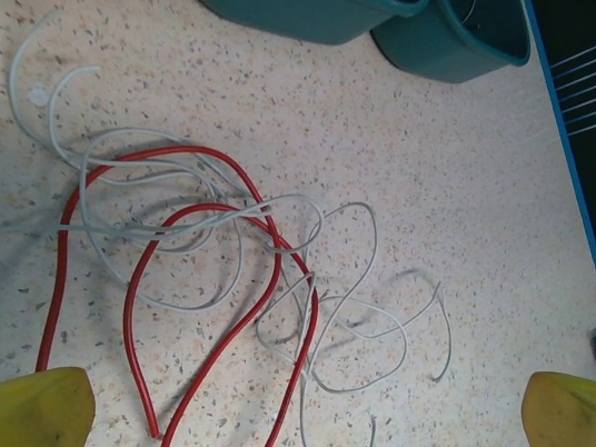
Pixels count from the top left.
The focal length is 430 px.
Operator: Distance and direction, both horizontal and vertical, from the gripper's aim to the teal plastic bin near 311,5?
Robot: Right: 1 mm / up: 78 mm
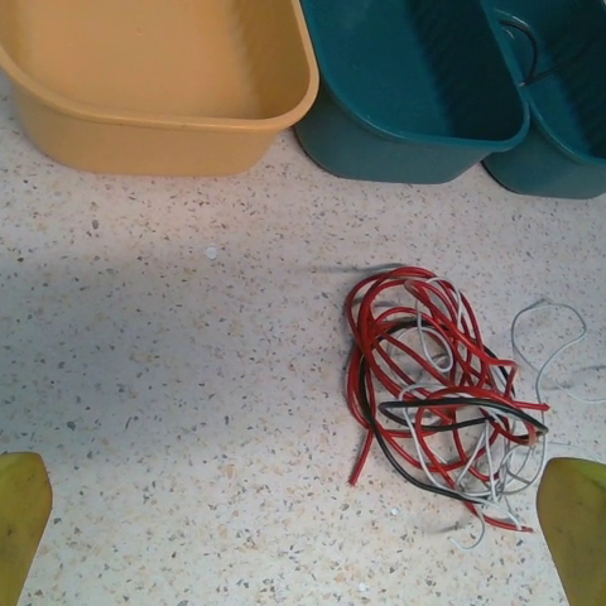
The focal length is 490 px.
Operator: Distance and direction, both horizontal and vertical, from the gripper's aim to the orange bin near 131,87?
Robot: Left: 100 mm / up: 54 mm
